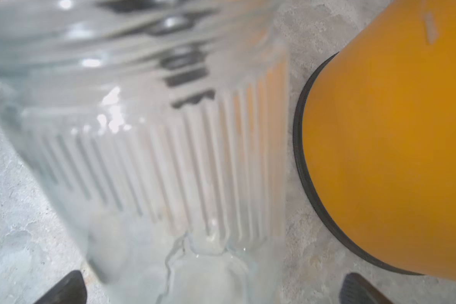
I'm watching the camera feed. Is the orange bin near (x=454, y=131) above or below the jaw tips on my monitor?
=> In the picture, the orange bin near (x=454, y=131) is above the jaw tips.
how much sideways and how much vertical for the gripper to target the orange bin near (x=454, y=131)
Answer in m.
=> Approximately 0.117 m right and 0.032 m up.
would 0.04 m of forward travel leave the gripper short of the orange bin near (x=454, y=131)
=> yes
